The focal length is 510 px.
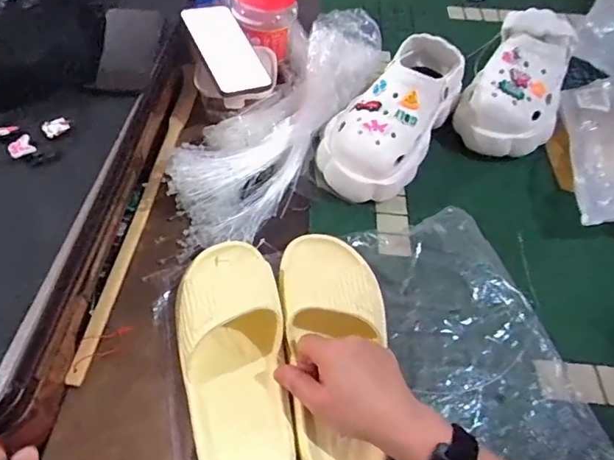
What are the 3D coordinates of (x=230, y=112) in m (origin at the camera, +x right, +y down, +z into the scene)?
(-0.101, -0.155, 0.655)

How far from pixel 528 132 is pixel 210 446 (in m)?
0.54

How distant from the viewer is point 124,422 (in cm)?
47.6

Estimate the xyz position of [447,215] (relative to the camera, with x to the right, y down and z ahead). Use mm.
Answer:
(161, -18, 597)

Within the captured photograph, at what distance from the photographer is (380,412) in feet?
1.38

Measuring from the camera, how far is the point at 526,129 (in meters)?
0.67

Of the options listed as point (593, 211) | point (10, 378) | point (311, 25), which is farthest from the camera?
point (311, 25)

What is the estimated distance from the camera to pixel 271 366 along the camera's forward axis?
0.49 m

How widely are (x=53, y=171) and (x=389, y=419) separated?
386 millimetres

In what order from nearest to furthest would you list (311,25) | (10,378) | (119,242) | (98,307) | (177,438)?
(10,378)
(177,438)
(98,307)
(119,242)
(311,25)

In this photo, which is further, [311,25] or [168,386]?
[311,25]

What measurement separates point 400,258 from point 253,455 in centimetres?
26.3

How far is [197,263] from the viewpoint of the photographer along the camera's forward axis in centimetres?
55.2

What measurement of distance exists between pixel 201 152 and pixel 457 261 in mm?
322

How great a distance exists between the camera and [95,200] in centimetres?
48.6

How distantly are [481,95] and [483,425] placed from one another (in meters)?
0.39

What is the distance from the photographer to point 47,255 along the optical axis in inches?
17.51

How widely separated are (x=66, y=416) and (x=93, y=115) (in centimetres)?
30.7

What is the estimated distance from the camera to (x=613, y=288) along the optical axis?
60.1 centimetres

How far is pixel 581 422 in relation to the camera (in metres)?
0.49

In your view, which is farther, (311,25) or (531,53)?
(311,25)

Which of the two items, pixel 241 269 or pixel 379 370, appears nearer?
pixel 379 370

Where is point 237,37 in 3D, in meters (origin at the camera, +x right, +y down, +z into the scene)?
(-0.096, -0.266, 0.678)
